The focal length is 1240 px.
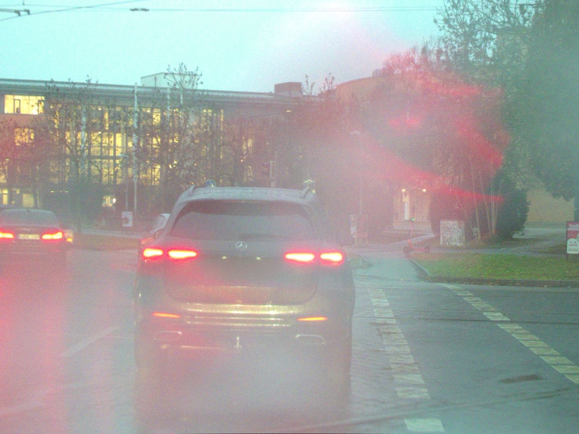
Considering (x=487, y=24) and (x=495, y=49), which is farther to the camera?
(x=495, y=49)

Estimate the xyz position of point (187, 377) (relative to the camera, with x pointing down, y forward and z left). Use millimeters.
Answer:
(1232, 9553, 788)

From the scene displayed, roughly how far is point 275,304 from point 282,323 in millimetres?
162

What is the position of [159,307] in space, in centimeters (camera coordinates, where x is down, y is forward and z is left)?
(69, 955, 101)

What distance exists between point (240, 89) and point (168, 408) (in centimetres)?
251

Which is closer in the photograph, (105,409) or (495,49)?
(105,409)

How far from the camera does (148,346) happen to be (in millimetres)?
9617

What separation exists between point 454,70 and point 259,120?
22237 millimetres

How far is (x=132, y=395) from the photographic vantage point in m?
9.45

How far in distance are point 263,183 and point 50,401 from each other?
230 centimetres

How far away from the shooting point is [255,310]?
958 centimetres

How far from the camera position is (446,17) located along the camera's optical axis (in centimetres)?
3130

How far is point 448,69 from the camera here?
30961mm

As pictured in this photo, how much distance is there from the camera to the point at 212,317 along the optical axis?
31.5 ft

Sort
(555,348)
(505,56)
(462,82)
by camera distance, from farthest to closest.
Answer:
(462,82) > (505,56) > (555,348)

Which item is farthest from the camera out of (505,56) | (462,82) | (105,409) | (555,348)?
(462,82)

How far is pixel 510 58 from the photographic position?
33.1 meters

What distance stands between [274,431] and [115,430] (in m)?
1.21

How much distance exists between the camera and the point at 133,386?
9.54 meters

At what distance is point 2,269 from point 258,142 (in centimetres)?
2694

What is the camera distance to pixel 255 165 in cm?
961

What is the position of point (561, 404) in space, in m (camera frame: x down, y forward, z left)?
(1.42, 9.47, -2.07)
